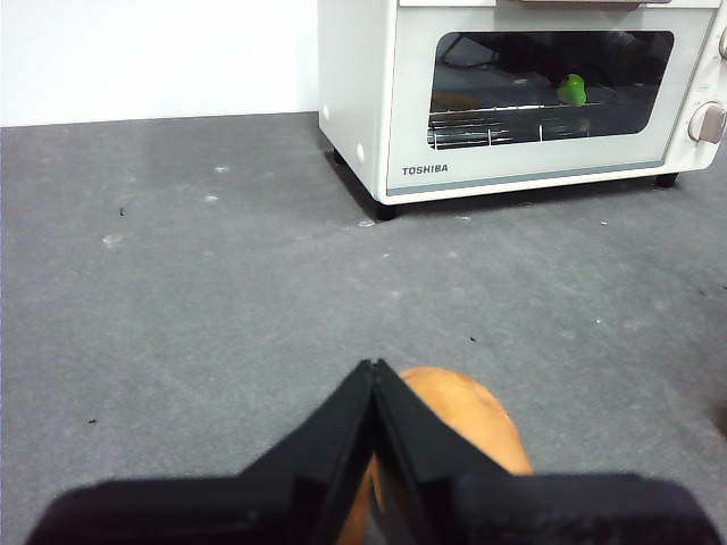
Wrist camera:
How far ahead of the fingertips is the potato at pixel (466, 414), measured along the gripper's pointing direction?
Roughly 2.6 inches.
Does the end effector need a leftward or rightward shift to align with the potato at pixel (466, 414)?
Hmm, right.
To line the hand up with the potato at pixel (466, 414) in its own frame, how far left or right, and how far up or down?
It's 1.4 inches to the right and 2.1 inches down.
